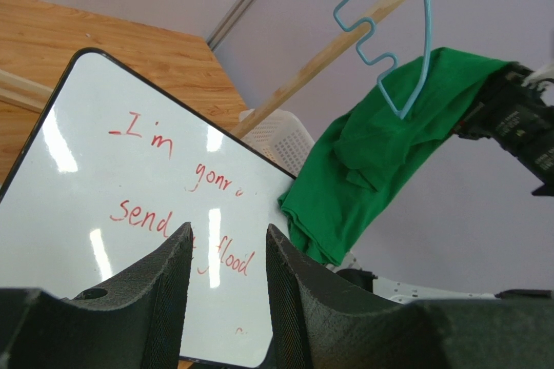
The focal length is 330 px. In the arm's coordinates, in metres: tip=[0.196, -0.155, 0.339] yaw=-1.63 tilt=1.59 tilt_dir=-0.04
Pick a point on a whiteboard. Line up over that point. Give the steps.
Whiteboard: at (129, 168)
Going straight down, the gripper lands at: (37, 366)
Offset right in the image ≈ -0.004 m
Offset up in the image ≈ 0.179 m
Image right, in the arm's axes = (cos(yaw), sin(yaw)) = (cos(-1.63), sin(-1.63)) = (-0.059, -0.998)
Image up, in the arm's axes = (-sin(yaw), cos(yaw)) = (0.998, -0.059)
Move = offset right × image right + offset up × image up = -0.004 × (-0.059, -0.998) + 0.179 × (0.998, -0.059) = (0.179, -0.007) m
New position = tip + move = (0.196, -0.155) + (0.179, -0.007) = (0.375, -0.162) m
Length of the move = √(0.179² + (-0.007)²) = 0.179 m
Already lined up (within 0.02 m)? 0.179 ≥ 0.02, so no
